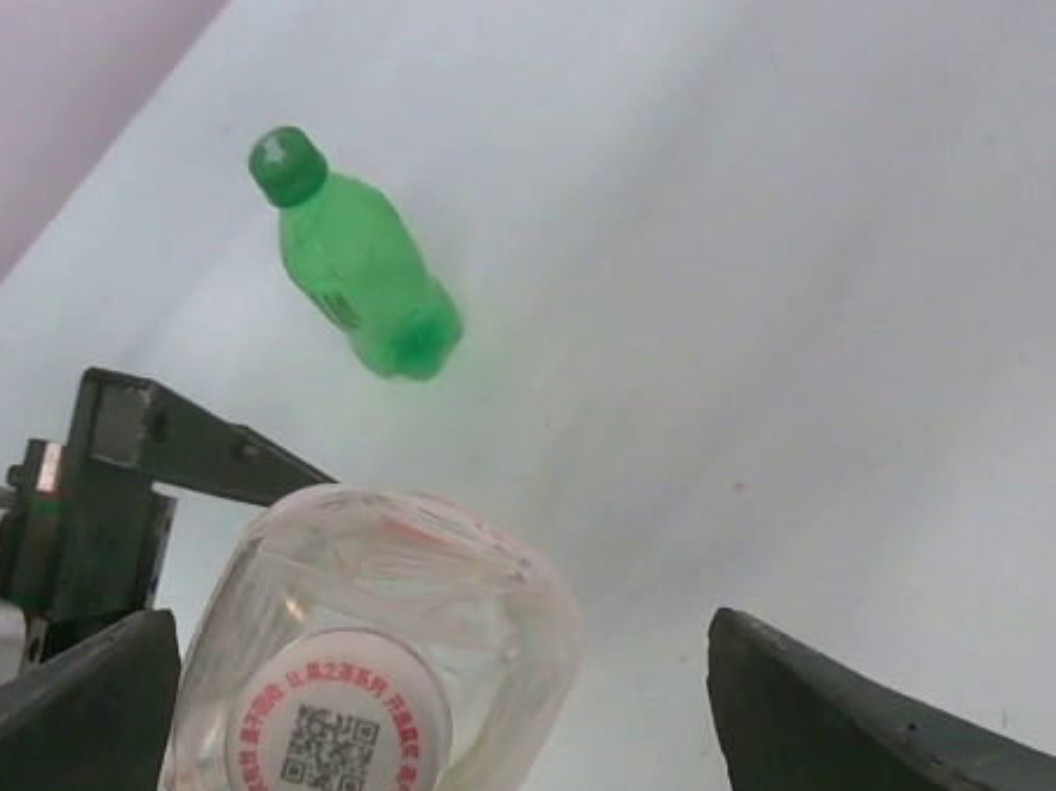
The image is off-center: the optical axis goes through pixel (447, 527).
Estimate the camera-relative 3D coordinates of the green bottle. Units: centimeters. Axes: x right, y down, z forward. (-4.0, -12.0, 43.9)
